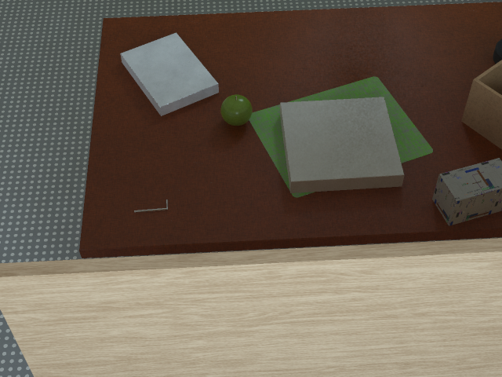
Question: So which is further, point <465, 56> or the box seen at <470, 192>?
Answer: Point <465, 56>.

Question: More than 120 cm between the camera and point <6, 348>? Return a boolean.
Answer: True

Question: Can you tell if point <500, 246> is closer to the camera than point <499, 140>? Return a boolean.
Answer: True

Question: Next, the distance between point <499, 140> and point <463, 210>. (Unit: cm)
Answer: 23 cm.

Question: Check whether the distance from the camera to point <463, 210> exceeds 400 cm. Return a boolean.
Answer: False

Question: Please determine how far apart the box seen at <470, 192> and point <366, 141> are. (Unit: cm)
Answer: 24 cm.

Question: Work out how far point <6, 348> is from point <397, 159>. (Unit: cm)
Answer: 117 cm.

